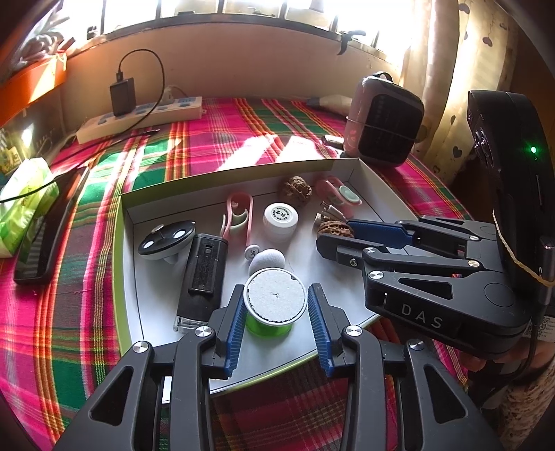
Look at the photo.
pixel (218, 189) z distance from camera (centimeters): 17.3
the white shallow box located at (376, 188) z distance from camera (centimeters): 20.8
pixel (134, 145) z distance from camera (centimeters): 24.1
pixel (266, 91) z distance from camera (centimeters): 43.4
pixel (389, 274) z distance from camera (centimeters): 8.9
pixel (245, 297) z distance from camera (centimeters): 10.4
